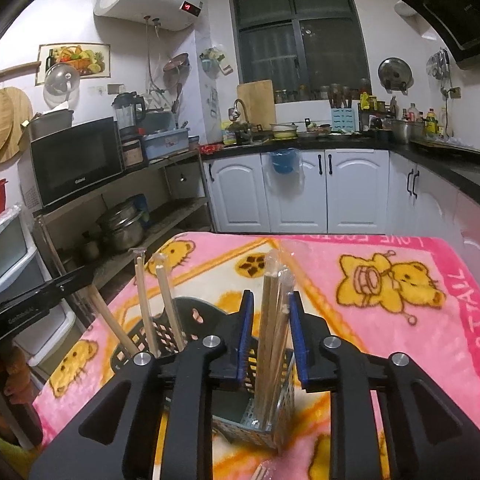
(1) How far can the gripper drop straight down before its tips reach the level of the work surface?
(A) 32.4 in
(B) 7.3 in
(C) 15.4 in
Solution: B
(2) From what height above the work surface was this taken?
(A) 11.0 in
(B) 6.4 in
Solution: A
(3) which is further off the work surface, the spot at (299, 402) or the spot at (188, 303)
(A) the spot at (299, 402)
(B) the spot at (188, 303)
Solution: B
